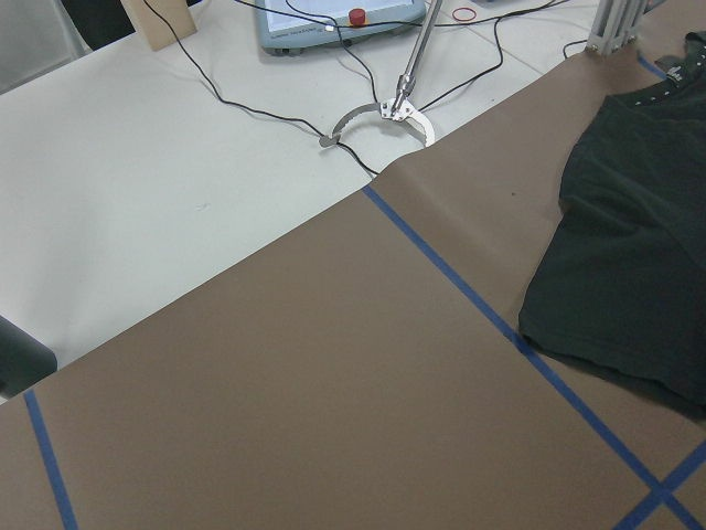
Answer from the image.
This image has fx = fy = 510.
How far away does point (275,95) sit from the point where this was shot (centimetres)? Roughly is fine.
86 cm.
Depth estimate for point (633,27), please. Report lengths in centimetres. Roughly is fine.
66 cm.
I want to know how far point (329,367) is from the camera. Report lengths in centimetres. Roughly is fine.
48 cm.
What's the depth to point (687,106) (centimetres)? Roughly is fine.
60 cm.
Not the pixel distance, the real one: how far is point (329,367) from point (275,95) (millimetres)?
548 mm.
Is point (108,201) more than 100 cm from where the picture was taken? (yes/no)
No.
